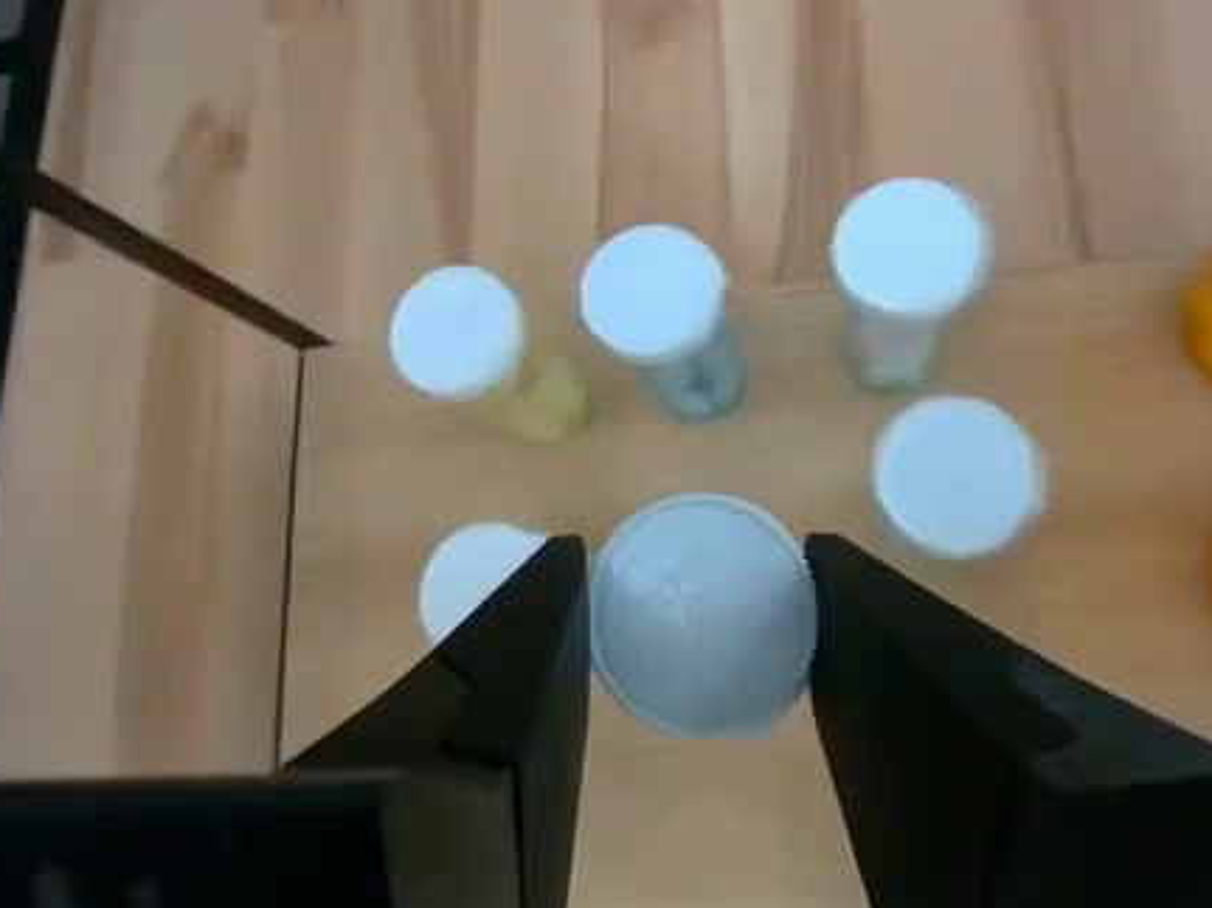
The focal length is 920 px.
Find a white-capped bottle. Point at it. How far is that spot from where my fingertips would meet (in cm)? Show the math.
Where the fingertips would meet: pixel (716, 587), depth ≈ 10.9 cm
White-capped bottle: pixel (698, 614), depth ≈ 10.2 cm
Forward = object depth − fingertip depth = 10.2 − 10.9 = -0.7 cm
Right of the fingertips ≈ -0.3 cm
Down from the fingertips ≈ 0.2 cm
Distance = √(forward² + right² + down²) = √((-0.7)² + (-0.3)² + 0.2²) = 0.8 cm
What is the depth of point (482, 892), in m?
0.05
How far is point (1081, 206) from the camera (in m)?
0.26
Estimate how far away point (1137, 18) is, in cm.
26.9
